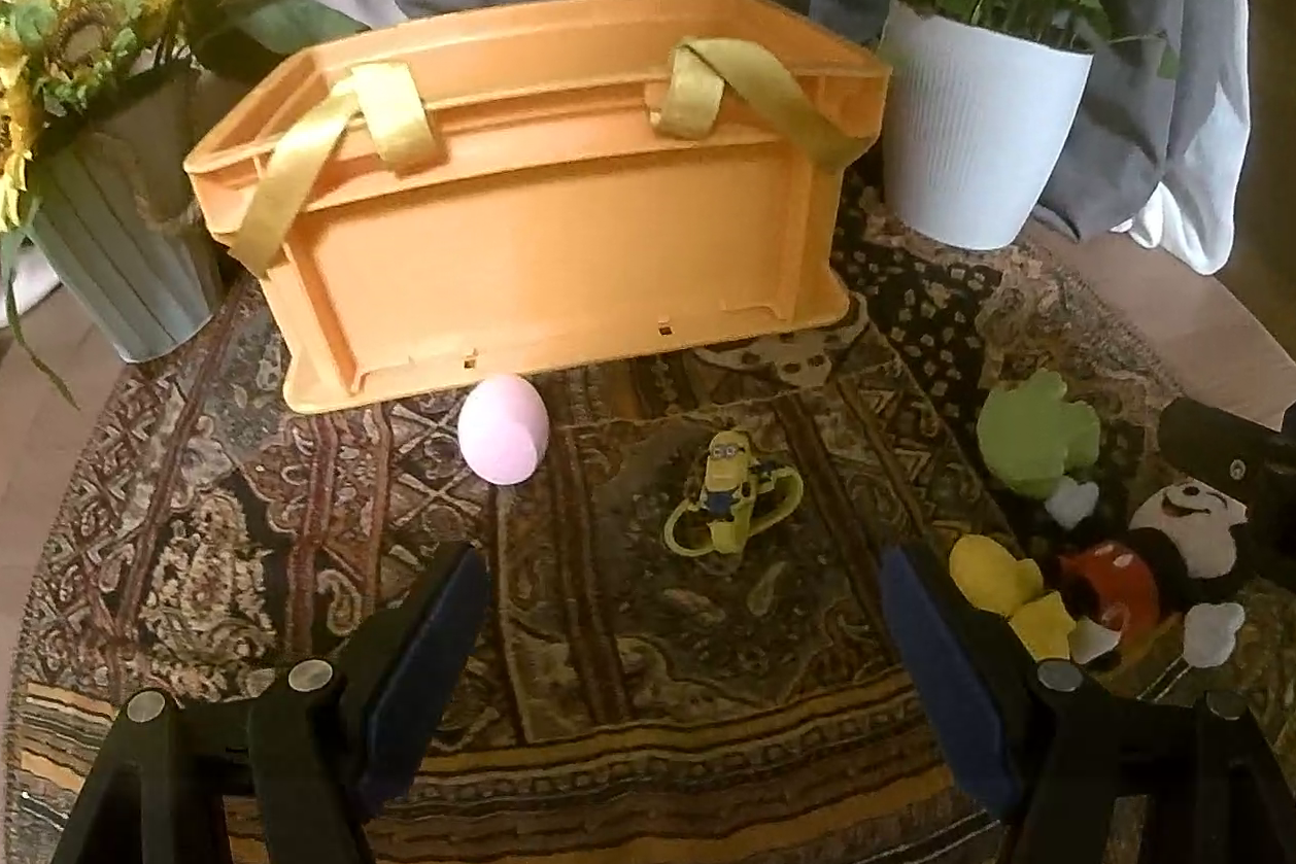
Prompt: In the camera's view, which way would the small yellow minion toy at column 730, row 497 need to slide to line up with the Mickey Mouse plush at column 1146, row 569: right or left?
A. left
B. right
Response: B

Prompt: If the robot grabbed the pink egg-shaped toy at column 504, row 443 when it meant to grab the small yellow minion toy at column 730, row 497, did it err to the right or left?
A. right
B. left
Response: B

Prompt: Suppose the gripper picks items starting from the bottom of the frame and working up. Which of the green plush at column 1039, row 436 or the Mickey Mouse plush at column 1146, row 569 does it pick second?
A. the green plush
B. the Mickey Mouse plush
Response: A

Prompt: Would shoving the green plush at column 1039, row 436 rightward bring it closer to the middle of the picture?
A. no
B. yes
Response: A

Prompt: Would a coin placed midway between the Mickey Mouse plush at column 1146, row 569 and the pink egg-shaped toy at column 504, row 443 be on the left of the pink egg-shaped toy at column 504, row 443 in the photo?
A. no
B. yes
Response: A

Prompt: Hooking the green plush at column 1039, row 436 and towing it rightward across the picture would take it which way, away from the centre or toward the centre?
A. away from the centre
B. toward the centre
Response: A

